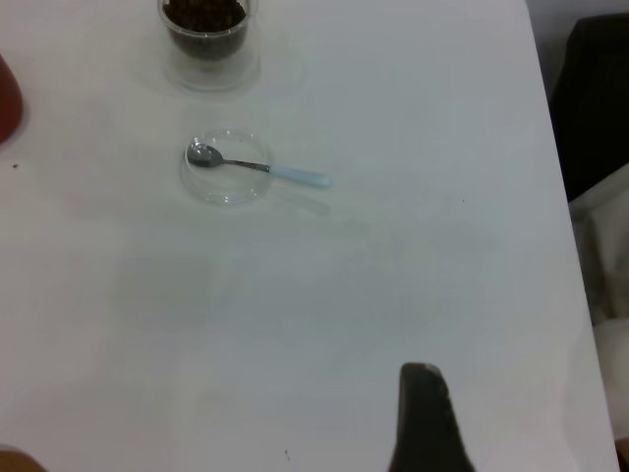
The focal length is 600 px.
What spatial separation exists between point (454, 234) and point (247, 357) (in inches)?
8.64

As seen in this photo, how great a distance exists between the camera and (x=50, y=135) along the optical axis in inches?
22.15

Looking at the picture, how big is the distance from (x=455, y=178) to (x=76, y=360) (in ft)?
1.223

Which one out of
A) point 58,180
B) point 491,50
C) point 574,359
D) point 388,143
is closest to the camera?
point 574,359

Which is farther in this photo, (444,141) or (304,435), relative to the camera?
(444,141)

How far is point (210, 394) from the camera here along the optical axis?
455 millimetres

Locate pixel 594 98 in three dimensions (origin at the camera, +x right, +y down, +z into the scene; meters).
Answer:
(0.389, -0.195, 0.823)

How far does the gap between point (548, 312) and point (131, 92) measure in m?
0.442

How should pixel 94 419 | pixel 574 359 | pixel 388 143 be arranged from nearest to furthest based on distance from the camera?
pixel 94 419 < pixel 574 359 < pixel 388 143

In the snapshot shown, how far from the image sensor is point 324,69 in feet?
2.090

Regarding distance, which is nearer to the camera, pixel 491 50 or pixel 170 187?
pixel 170 187

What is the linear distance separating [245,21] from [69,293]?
0.290 metres

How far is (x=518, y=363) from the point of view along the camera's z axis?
19.28 inches

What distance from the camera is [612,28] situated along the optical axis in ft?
2.493

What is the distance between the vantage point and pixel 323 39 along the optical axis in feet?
2.160

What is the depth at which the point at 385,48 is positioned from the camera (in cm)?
66.0

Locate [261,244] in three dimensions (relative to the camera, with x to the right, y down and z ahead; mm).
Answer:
(-41, 2, 524)

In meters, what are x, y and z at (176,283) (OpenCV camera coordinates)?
(-0.110, 0.035, 0.498)

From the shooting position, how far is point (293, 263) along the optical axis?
1.698 ft

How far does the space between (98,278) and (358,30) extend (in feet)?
1.284

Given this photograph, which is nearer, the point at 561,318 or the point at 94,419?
the point at 94,419

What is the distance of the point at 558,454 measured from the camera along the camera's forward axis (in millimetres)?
456

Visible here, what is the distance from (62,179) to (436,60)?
1.329 ft
